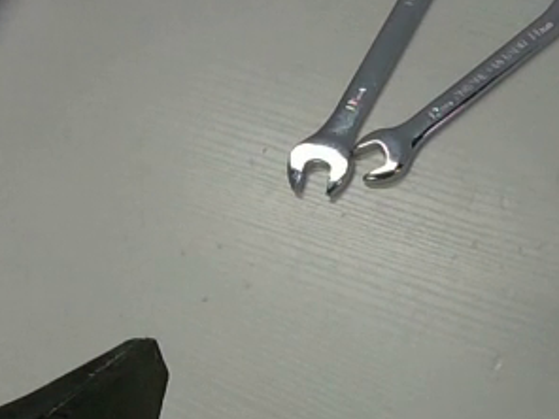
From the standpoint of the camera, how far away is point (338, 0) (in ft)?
1.201

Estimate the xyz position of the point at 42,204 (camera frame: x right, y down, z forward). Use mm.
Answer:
(-112, -2, 370)

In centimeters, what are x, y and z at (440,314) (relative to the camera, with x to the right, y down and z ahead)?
(6.5, 4.2, 29.4)

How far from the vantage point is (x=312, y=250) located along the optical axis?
12.64 inches

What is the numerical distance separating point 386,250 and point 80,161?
159mm

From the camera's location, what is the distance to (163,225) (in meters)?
0.347

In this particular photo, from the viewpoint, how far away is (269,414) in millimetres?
300

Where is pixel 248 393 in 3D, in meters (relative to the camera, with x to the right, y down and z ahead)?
(-0.012, 0.076, 0.305)

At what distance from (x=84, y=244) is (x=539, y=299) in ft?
0.675

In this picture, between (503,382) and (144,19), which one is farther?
(144,19)

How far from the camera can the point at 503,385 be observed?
277 millimetres

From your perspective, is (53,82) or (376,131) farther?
(53,82)

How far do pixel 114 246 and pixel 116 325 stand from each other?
3.8 cm

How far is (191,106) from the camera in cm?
36.7

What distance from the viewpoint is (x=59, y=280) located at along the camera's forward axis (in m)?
0.352

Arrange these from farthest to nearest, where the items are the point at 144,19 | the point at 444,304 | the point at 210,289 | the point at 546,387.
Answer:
the point at 144,19
the point at 210,289
the point at 444,304
the point at 546,387

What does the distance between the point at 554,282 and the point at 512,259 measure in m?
0.019

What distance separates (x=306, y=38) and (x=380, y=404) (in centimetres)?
17.8

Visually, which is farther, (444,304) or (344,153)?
(344,153)

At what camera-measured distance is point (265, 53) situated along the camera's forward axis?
1.202 feet

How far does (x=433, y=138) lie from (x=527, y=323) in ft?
0.301

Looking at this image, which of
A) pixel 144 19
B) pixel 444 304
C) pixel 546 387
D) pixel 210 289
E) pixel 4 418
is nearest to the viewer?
pixel 4 418

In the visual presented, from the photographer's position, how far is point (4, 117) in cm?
39.7
